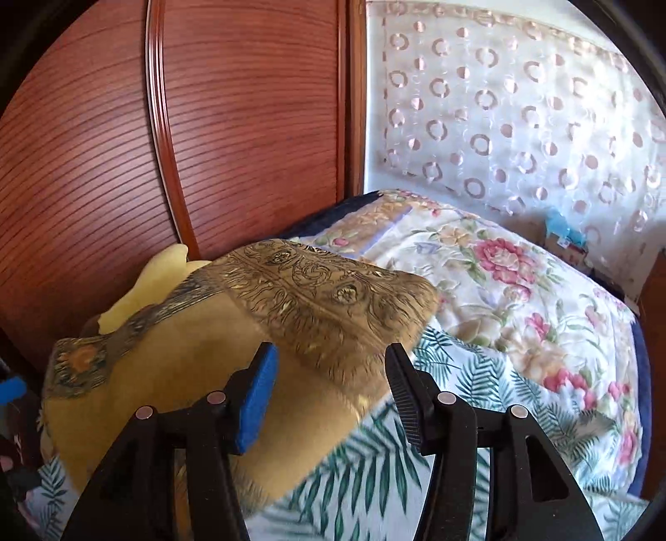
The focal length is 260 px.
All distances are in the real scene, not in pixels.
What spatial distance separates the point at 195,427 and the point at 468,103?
5.639ft

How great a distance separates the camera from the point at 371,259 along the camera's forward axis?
0.674 m

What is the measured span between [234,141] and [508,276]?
873 mm

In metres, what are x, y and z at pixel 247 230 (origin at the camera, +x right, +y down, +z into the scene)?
(-0.262, -0.173, 0.766)

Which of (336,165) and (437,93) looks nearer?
(336,165)

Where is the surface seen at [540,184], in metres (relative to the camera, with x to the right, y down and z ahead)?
(1.187, -0.583, 1.041)

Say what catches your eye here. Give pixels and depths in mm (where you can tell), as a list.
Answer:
- floral quilt (520, 291): 604 mm
- cloth (208, 354)

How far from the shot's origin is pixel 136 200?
46.2cm

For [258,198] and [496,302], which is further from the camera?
[258,198]

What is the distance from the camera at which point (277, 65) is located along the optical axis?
21.44 inches

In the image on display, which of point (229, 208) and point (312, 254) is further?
point (229, 208)

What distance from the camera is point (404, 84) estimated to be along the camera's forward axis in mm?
1259

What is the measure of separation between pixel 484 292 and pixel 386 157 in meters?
1.420

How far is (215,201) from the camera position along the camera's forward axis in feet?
2.098

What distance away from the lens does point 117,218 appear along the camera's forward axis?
43.6 cm

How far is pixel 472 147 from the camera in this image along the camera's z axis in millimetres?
1229

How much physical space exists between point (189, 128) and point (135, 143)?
0.469ft

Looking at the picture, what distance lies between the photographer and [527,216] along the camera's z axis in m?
1.193
